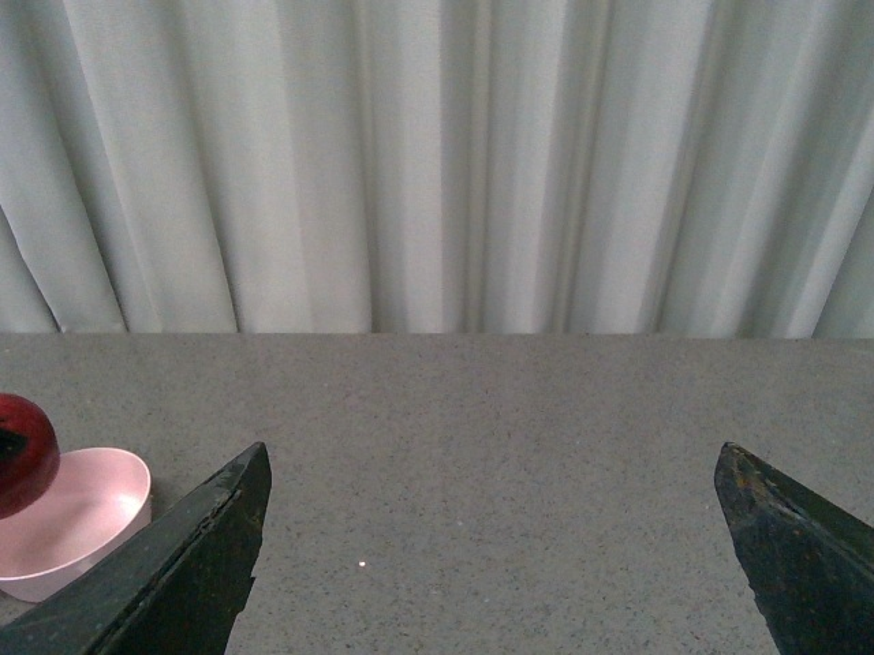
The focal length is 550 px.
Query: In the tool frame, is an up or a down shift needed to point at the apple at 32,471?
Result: Move the gripper down.
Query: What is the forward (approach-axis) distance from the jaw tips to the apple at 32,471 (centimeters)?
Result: Something like 18.1 centimeters.
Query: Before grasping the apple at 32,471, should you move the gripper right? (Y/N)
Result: N
